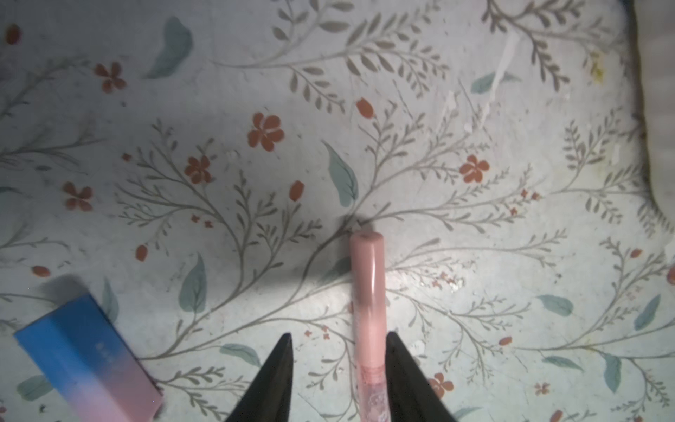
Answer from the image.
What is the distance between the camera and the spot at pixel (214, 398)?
13.6 cm

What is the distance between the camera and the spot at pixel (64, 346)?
10.3 cm

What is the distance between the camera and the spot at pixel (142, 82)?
10.2 cm

